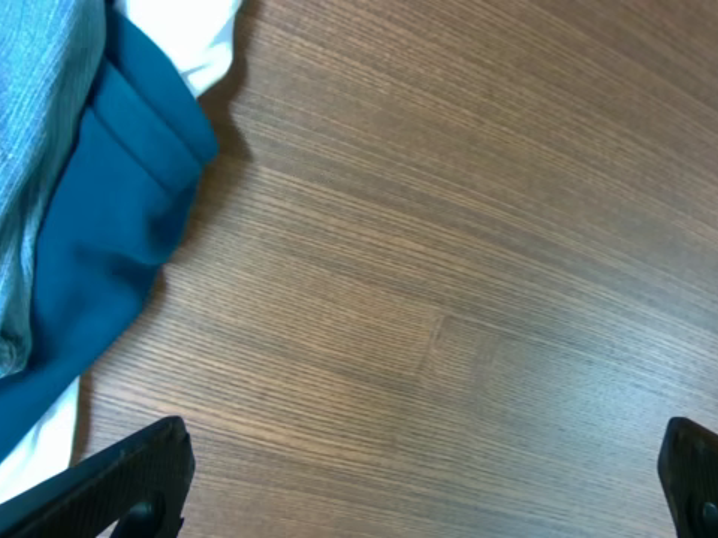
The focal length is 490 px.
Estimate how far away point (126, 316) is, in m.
0.21
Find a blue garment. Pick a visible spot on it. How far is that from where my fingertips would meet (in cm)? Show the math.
Where the fingertips would meet: at (425, 441), depth ≈ 9.5 cm
Blue garment: at (115, 218), depth ≈ 19.0 cm
Ahead = object depth - fingertip depth = 19.0 - 9.5 = 9.5 cm
Right of the fingertips ≈ -12.3 cm
Down from the fingertips ≈ -5.4 cm
Straight-line distance = √(ahead² + right² + down²) = √(9.5² + (-12.3)² + (-5.4)²) = 16.5 cm
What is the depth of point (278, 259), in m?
0.25
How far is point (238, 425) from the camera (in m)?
0.25
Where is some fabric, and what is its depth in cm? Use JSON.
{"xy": [38, 458], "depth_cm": 21.7}
